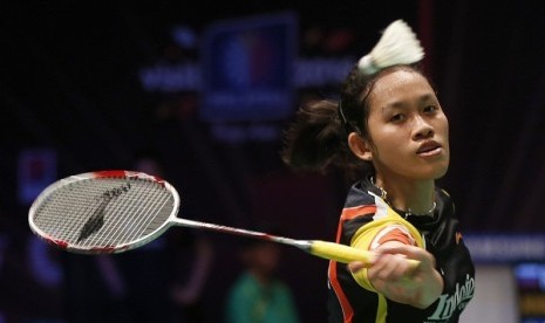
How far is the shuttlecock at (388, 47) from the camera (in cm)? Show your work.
Opposite edges: (357, 67), (416, 36)
Physical size ≈ 14.4 cm
Size in the image = √((416 − 357)² + (67 − 36)²) = 67 px
Focal length ≈ 2280 px
Depth = focal length × physical size ÷ size in the image = 2280 × 14.4 ÷ 67 = 490.0 cm
